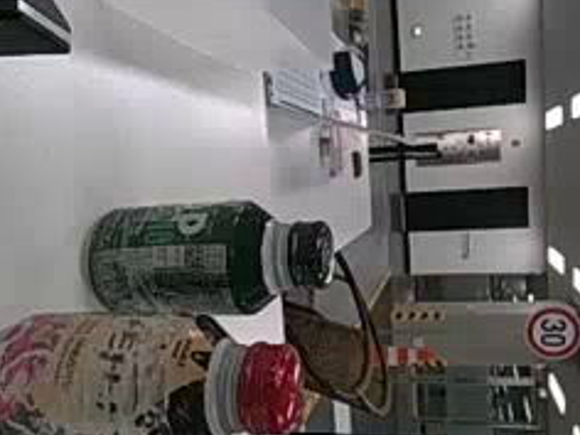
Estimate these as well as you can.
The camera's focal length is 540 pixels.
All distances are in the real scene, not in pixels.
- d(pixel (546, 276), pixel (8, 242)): 1072 cm
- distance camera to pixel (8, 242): 26 cm
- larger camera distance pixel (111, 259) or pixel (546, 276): pixel (546, 276)
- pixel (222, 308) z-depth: 29 cm
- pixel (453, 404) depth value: 1003 cm
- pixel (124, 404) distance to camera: 21 cm
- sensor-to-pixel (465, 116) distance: 988 cm
